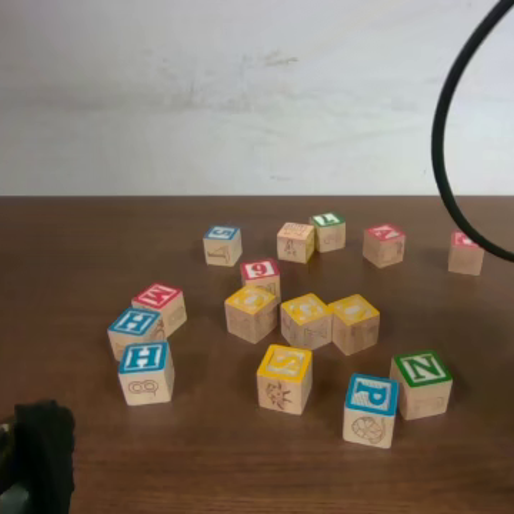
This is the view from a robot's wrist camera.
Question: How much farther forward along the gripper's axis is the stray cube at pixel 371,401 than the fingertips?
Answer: About 14.1 cm.

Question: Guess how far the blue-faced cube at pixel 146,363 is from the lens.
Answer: About 30.7 cm.

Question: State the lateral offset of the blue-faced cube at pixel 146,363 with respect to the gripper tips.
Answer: Left by 10.2 cm.

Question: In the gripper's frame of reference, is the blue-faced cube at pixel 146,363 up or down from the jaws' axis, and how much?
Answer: Down by 12.6 cm.

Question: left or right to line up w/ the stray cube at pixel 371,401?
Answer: Right.

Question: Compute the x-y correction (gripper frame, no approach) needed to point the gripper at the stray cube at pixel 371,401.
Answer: Right by 4.3 cm and down by 12.8 cm.

